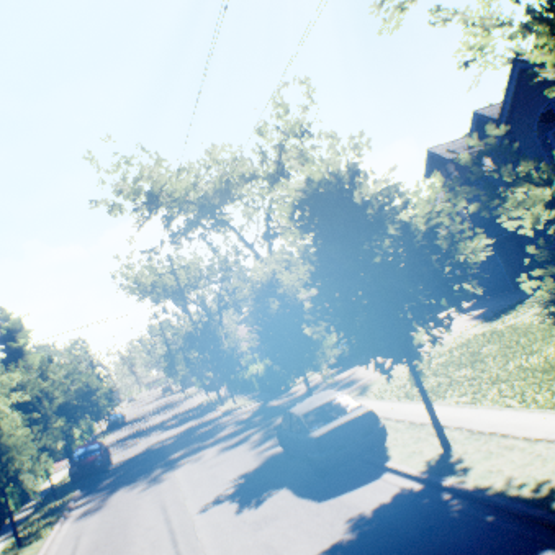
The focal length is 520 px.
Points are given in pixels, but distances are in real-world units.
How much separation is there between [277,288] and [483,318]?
11643 mm

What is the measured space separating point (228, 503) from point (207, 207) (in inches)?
1076

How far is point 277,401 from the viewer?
2984 cm

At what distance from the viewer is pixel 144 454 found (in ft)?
93.2

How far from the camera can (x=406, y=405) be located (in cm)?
1734

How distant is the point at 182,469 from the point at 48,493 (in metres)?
10.6

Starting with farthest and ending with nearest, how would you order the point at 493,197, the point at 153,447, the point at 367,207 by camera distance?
the point at 153,447
the point at 367,207
the point at 493,197

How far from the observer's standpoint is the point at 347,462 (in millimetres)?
12573

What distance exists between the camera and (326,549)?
356 inches

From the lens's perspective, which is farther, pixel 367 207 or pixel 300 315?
pixel 300 315

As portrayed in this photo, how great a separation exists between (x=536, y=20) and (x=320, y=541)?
843cm

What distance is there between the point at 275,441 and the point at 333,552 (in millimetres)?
10845

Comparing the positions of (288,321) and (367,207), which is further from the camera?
(288,321)

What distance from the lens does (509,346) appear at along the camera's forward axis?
1950 cm

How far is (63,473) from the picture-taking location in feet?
106

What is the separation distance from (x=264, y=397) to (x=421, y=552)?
26.7 meters

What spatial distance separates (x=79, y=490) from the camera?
2365 cm

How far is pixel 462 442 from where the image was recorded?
11823mm

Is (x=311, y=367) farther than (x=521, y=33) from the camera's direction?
Yes

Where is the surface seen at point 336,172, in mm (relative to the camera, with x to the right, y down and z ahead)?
(1254, -2357, 12137)

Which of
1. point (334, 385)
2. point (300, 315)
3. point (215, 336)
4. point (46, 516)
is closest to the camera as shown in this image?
point (300, 315)

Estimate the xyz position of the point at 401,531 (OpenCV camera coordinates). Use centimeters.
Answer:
(195, 413, 883)

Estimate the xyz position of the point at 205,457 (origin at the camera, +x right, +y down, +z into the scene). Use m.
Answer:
(-3.03, 7.34, 21.04)
